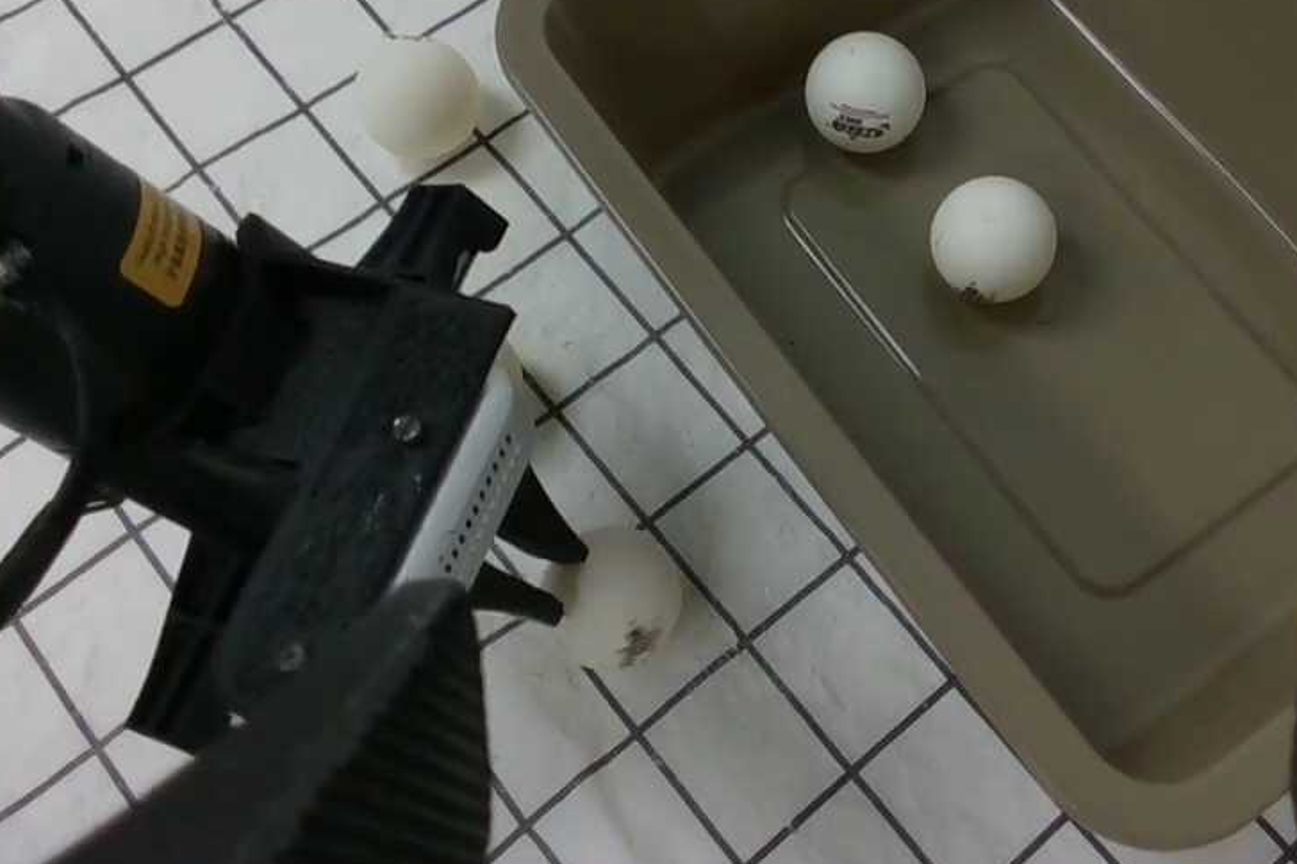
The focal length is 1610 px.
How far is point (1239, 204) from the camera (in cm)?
55.6
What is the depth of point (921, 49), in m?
0.580
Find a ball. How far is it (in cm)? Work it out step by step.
Pixel: (867, 86)
Edge pixels: (805, 92), (925, 92)
Apparent size = 925 − 805 = 120 px
Actual size ≈ 4.0 cm
Distance = focal length × actual size / apparent size = 1610 × 4.0 / 120 = 53.7 cm
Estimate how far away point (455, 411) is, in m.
0.321
